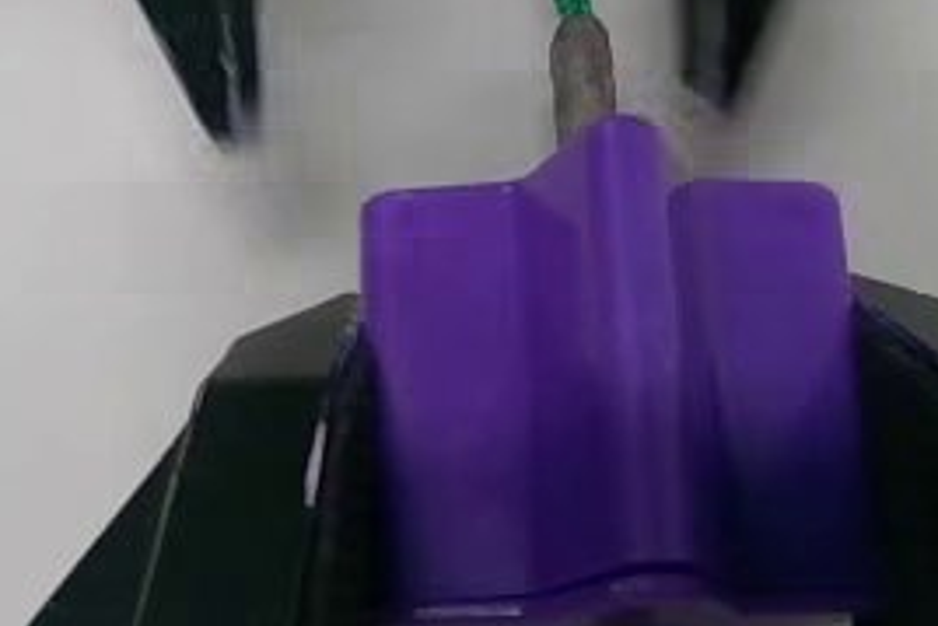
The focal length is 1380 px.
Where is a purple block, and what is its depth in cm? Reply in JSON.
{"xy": [603, 340], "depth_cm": 7.9}
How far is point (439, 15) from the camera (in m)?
0.118
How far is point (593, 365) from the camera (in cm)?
7.9
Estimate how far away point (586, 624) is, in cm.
8.1
